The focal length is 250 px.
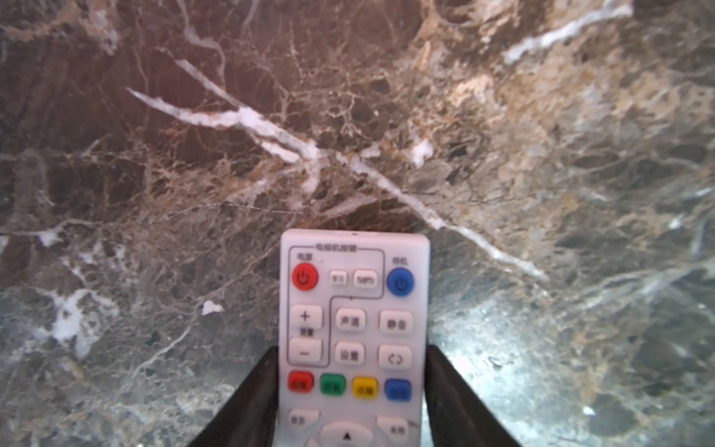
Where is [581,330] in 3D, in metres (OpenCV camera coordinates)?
(0.085, 0.040, 0.092)

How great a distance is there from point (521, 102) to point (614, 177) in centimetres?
4.0

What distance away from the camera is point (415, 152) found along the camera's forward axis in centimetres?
9.2

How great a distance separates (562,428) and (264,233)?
0.438ft

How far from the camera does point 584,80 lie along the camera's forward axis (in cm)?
8.6

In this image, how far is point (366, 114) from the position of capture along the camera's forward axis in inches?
3.63

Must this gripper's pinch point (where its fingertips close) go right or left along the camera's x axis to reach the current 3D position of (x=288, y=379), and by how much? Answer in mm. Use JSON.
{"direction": "left", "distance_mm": 20}

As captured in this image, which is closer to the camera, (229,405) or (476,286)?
(229,405)

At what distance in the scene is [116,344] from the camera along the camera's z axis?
108 millimetres

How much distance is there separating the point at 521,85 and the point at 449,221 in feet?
0.166

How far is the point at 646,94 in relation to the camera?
8.5 cm

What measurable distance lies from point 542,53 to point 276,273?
121mm

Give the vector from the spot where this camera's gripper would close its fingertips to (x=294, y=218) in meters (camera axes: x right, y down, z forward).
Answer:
(-0.021, -0.050, 0.003)

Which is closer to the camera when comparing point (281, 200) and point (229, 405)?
point (229, 405)

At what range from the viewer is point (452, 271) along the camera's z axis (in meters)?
0.094

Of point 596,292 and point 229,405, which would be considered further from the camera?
point 596,292

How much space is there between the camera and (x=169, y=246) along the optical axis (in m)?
0.102

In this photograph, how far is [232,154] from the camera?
0.097 m

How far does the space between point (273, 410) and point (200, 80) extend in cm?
11.4

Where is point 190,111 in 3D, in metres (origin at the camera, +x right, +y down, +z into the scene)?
(-0.062, -0.038, 0.097)

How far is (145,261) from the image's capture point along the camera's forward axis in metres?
0.103

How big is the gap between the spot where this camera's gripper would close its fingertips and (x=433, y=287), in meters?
0.041

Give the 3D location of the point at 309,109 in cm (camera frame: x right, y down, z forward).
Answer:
(-1.5, -3.7, 9.4)

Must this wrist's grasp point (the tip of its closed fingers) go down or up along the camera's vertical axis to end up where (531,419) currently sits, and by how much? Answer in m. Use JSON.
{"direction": "down", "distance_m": 0.022}

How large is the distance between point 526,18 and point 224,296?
0.481ft
